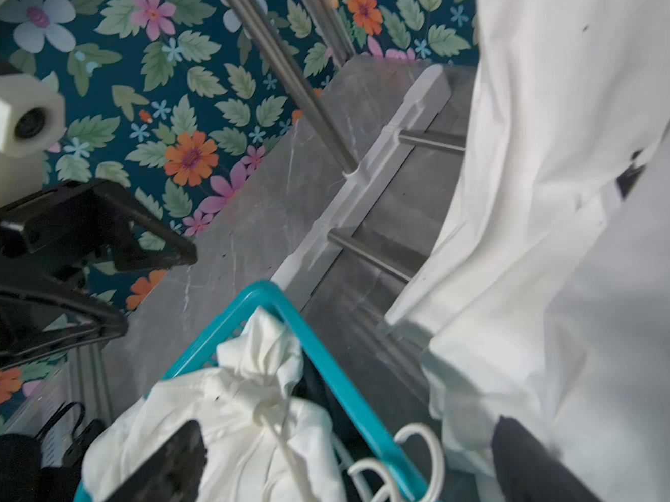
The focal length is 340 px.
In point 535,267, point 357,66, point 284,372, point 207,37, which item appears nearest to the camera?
point 535,267

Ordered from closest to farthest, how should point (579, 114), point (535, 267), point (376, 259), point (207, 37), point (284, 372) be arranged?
point (579, 114), point (535, 267), point (284, 372), point (376, 259), point (207, 37)

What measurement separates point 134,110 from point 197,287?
30.8cm

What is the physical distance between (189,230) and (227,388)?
0.510m

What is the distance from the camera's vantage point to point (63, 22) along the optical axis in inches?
19.45

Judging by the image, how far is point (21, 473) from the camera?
1.226 ft

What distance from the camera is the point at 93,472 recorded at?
32.3cm

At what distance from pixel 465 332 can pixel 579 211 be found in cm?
11.1

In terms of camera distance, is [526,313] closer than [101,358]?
Yes

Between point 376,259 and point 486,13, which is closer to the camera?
point 486,13

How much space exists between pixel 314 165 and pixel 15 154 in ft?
1.433

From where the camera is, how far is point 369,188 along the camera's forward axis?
0.456 m

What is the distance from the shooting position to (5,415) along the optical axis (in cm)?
68.0

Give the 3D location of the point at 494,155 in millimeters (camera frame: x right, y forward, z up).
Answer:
(101, 213, 57)

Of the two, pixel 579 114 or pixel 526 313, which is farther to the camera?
pixel 526 313

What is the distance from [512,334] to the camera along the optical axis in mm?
229

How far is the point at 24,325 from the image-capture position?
19.5 cm

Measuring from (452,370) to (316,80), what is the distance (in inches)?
26.60

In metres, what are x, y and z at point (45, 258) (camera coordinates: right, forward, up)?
(-0.175, 0.208, -0.004)

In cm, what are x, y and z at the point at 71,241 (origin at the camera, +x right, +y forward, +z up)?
(-17.0, 22.3, 0.6)

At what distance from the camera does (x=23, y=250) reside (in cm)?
19.7

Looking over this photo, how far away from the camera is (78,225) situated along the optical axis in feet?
0.738

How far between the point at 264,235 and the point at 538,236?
41.6 cm
